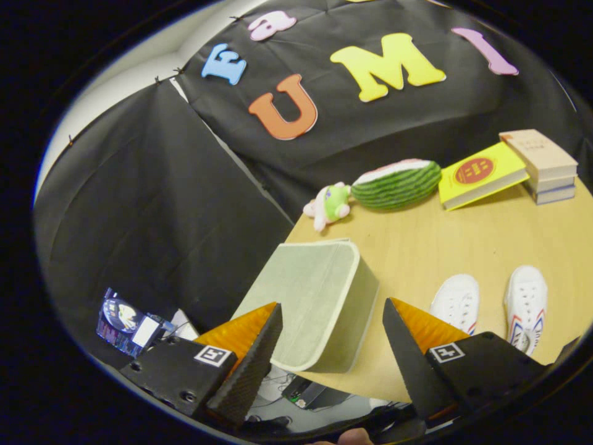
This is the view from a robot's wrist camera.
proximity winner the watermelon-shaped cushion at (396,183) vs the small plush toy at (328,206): the watermelon-shaped cushion
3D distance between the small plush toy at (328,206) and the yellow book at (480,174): 49.3cm
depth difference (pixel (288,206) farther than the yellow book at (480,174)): 71.4cm
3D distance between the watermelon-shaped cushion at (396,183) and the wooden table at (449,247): 24.7cm
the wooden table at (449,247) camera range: 35.8cm
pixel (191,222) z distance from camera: 92.2cm
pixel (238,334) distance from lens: 9.8cm
